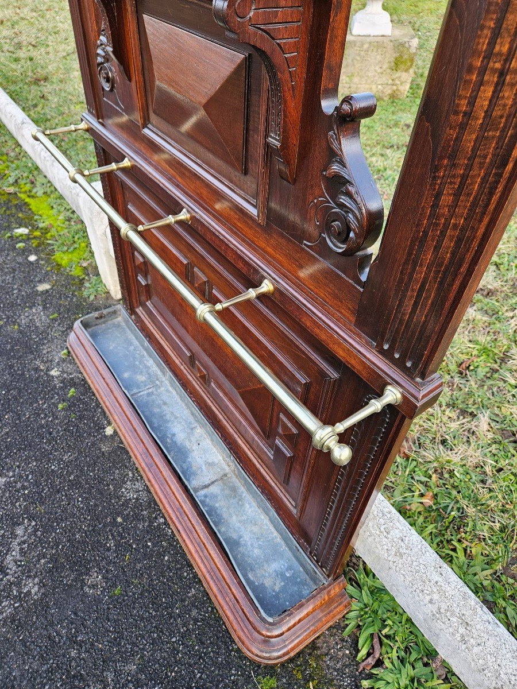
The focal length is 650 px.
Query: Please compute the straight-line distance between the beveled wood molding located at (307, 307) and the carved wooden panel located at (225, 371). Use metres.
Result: 0.52 m
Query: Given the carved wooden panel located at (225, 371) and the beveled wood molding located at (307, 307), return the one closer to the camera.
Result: The beveled wood molding
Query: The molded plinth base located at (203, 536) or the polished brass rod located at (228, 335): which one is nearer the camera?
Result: The polished brass rod
